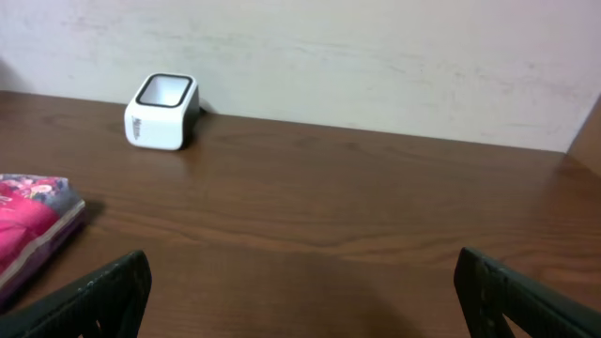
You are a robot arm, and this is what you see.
I'm trying to figure out if the point at x=372, y=317 or the point at x=205, y=140 is closer to the camera. Which?
Options: the point at x=372, y=317 | the point at x=205, y=140
-> the point at x=372, y=317
Say whether the point at x=333, y=233 sits closer to the lens than the point at x=288, y=122 does.
Options: No | Yes
-> Yes
How far from the camera would you say the point at x=424, y=308 is?
Options: 75 cm | 16 cm | 27 cm | 45 cm
-> 27 cm
Checking: how far is the point at x=19, y=180 from my camera right now?
Options: 8 cm | 29 cm | 5 cm | 15 cm
-> 29 cm
What's the range from the camera to the point at x=157, y=115?
Options: 9 cm | 20 cm | 43 cm
-> 43 cm
